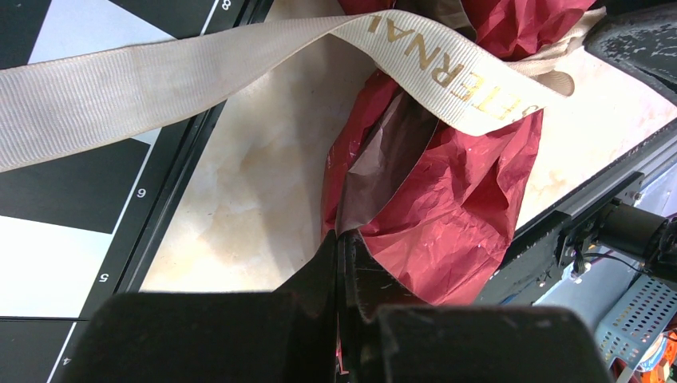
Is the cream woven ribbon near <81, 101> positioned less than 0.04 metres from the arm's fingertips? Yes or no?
No
